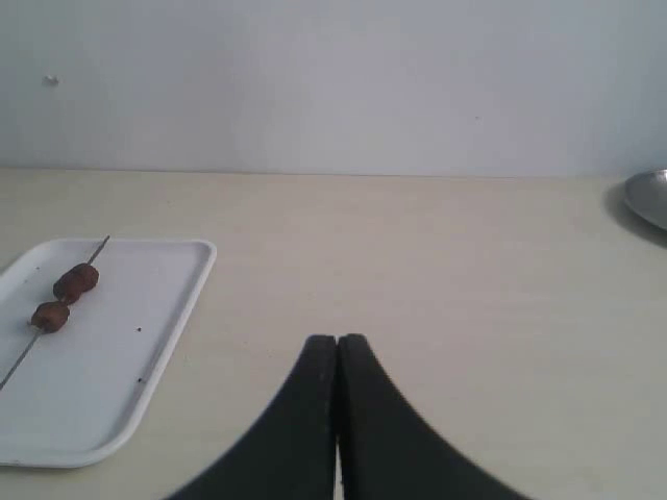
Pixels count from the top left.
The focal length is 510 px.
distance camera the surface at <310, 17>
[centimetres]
57.6 cm
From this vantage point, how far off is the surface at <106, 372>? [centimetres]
38.0 cm
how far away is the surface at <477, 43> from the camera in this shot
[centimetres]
56.9 cm
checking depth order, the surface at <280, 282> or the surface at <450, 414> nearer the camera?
The surface at <450, 414>
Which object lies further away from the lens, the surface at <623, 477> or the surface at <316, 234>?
The surface at <316, 234>
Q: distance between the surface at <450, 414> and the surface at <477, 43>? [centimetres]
40.6 cm
